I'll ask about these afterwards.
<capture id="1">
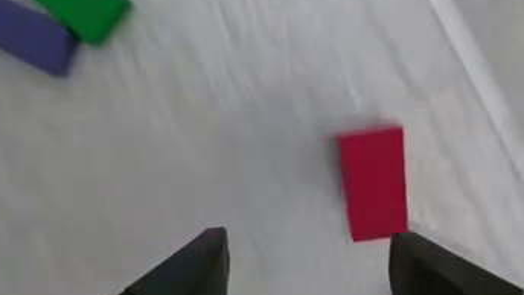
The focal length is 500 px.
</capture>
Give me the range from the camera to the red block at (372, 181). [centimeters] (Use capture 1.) From the lens, the red block at (372, 181) is about 25.2 cm away.
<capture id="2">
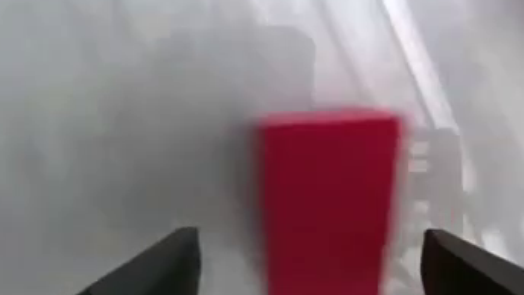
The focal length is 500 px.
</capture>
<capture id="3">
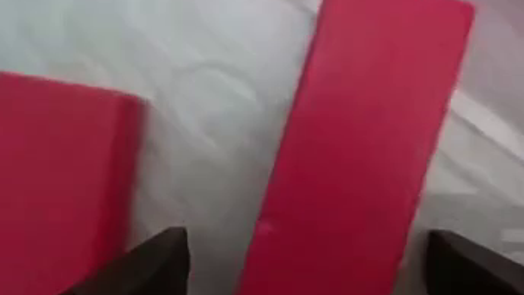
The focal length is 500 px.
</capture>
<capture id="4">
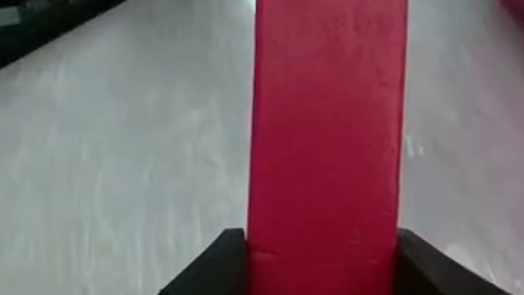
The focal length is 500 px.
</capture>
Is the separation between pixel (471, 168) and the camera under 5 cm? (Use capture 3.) Nope
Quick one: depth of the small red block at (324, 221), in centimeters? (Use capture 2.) Along the camera's viewing axis, the small red block at (324, 221) is 11.4 cm out.
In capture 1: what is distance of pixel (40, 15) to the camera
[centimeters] Seen from the camera, pixel (40, 15) lies at a depth of 25.7 cm.
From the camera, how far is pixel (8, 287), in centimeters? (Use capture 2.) Pixel (8, 287) lies at roughly 13.0 cm from the camera.
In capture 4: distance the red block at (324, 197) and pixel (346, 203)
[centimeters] The vector from the red block at (324, 197) to pixel (346, 203) has a length of 0.4 cm.
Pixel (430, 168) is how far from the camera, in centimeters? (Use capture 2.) The camera sees pixel (430, 168) at a depth of 12.9 cm.
